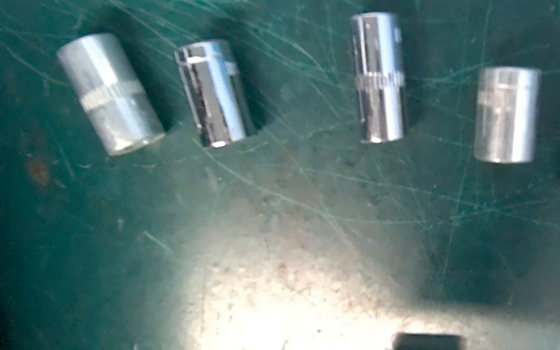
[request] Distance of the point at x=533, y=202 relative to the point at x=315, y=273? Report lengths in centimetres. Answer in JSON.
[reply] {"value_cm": 5.8}
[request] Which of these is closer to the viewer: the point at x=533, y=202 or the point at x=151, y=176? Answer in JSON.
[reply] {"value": "point at x=533, y=202"}
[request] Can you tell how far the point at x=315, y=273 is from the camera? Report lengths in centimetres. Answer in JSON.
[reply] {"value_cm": 12.7}
